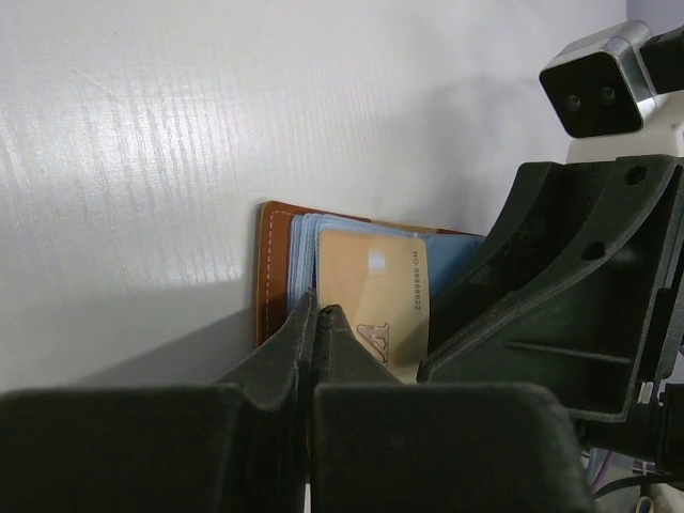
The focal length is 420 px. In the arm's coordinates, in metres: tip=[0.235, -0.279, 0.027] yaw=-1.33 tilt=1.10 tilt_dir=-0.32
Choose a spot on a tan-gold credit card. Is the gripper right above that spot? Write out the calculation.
Tan-gold credit card: at (371, 275)
Spot straight below the gripper: (298, 310)
Error right in the image: about 0.021 m
Error up in the image: about 0.013 m
Image right, in the arm's axes = (cos(yaw), sin(yaw)) = (cos(-1.33), sin(-1.33)) = (0.238, -0.971)
Image up, in the arm's axes = (-sin(yaw), cos(yaw)) = (0.971, 0.238)
Move = error right * image right + error up * image up = 0.021 * (0.238, -0.971) + 0.013 * (0.971, 0.238) = (0.018, -0.017) m
New position = tip + move = (0.235, -0.279) + (0.018, -0.017) = (0.253, -0.296) m
Distance to move = sqrt(0.018^2 + (-0.017)^2) = 0.025 m
Lined up (within 0.02 m)? 0.025 >= 0.02, so no
